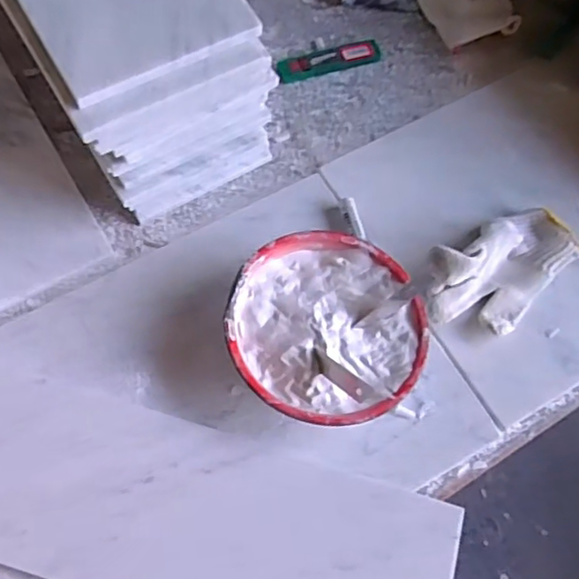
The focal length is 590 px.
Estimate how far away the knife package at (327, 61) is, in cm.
64.8
